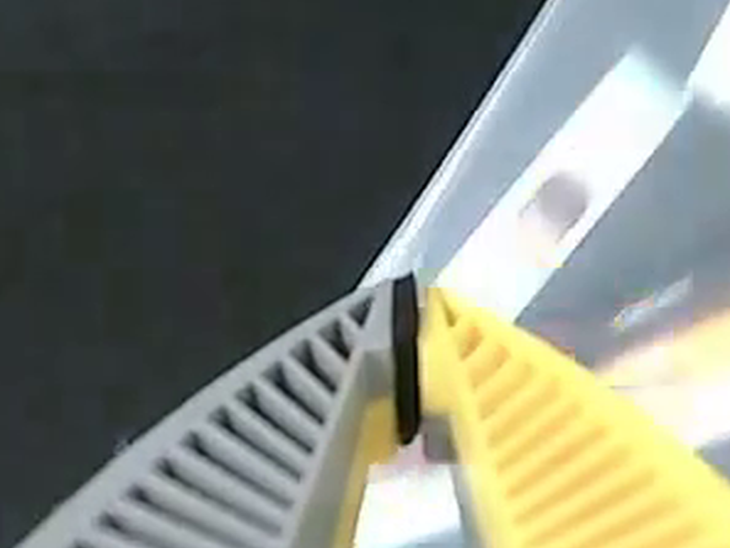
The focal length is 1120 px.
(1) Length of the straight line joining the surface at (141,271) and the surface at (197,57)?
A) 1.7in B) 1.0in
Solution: A
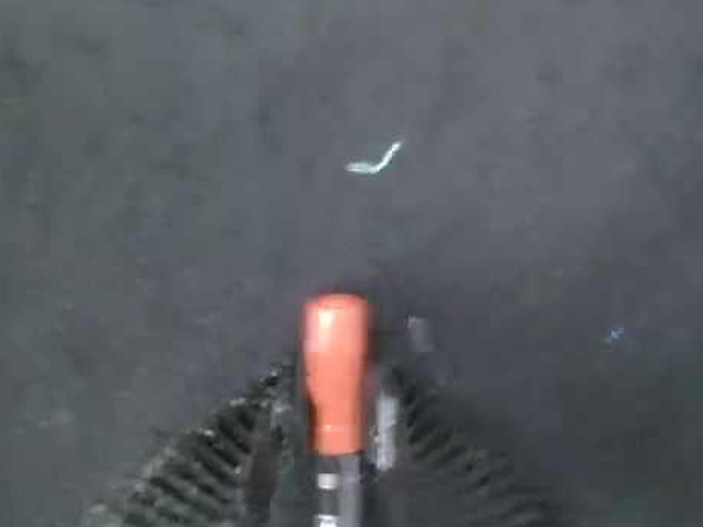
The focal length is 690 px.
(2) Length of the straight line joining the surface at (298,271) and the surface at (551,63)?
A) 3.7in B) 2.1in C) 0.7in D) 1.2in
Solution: B
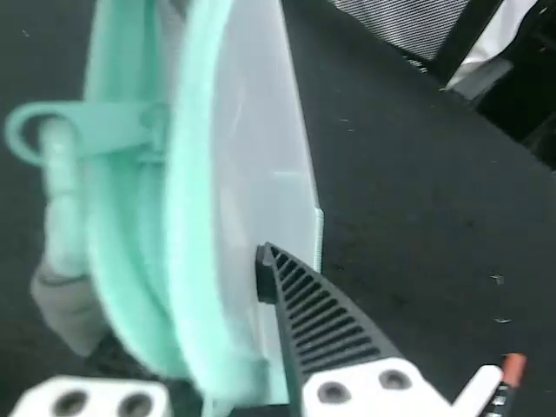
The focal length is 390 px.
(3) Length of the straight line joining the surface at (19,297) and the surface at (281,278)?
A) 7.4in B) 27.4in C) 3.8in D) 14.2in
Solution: A
